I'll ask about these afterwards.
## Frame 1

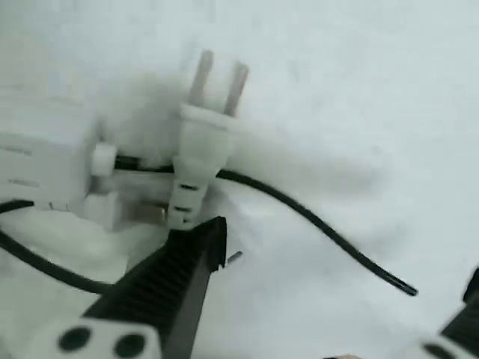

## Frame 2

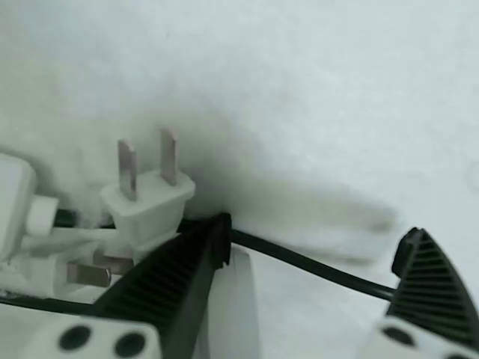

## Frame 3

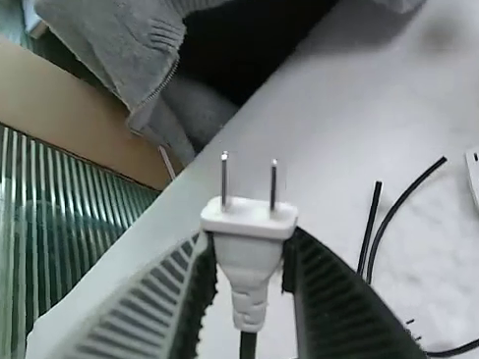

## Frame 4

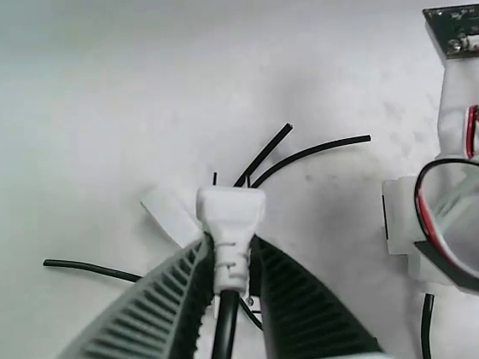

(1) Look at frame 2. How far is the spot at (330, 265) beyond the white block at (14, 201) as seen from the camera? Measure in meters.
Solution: 0.057 meters.
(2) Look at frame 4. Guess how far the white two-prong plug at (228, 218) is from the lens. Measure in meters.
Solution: 0.127 meters.
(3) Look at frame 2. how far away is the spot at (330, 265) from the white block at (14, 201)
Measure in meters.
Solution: 0.121 meters.
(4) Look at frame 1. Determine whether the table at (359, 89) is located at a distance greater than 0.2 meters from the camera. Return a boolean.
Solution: False
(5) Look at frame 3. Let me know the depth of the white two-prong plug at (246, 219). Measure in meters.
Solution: 0.125 meters.
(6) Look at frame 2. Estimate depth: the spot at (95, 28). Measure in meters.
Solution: 0.084 meters.
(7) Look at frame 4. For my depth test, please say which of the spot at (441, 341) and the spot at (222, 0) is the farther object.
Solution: The spot at (222, 0).
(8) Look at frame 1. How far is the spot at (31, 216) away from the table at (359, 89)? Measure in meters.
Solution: 0.116 meters.
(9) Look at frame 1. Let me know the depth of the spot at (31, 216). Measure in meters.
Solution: 0.119 meters.
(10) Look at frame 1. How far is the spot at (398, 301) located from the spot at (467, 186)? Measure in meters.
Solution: 0.083 meters.
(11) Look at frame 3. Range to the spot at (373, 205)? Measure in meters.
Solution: 0.385 meters.
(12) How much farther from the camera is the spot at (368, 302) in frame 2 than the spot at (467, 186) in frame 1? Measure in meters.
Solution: 0.047 meters.
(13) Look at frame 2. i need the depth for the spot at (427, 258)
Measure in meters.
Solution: 0.102 meters.
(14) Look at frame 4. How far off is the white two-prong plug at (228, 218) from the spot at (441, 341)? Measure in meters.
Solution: 0.207 meters.
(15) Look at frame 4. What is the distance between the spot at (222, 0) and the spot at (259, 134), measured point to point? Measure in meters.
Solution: 0.124 meters.
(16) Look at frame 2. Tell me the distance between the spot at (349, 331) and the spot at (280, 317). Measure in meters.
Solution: 0.045 meters.
